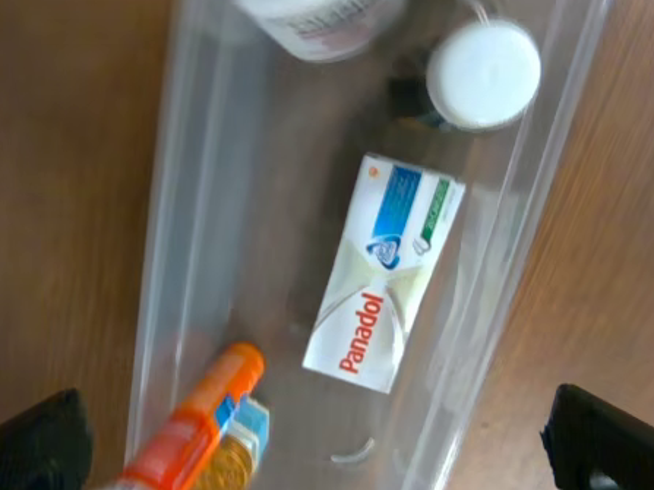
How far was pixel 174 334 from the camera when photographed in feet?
0.707

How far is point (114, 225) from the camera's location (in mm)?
289

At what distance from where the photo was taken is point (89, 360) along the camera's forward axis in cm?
31.5

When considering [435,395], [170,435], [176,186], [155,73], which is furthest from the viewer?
[435,395]

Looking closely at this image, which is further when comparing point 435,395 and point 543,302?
point 435,395

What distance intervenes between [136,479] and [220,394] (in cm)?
6.7

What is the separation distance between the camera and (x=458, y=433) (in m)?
0.296

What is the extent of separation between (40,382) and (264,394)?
0.159 meters

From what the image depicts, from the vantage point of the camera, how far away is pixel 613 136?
9.59 inches

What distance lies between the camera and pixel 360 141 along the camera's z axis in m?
0.259

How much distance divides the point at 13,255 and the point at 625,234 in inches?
14.41

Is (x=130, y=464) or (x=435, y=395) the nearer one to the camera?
(x=130, y=464)

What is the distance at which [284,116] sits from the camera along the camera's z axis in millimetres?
260

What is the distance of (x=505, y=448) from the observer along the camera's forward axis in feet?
0.964

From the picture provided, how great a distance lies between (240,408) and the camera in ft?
0.922

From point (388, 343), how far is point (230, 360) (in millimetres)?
91

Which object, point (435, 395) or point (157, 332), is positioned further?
point (435, 395)

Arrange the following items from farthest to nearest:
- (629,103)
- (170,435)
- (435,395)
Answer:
(435,395) → (629,103) → (170,435)

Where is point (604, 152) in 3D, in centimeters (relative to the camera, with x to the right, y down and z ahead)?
(14.4, -4.8, 24.6)

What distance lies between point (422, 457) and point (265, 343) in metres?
0.124

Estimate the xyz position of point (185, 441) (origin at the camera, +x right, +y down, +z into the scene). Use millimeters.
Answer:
(-62, 86, 206)

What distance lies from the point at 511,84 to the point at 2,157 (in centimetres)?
29.4

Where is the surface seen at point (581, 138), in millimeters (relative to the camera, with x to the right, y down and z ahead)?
(132, -55, 246)
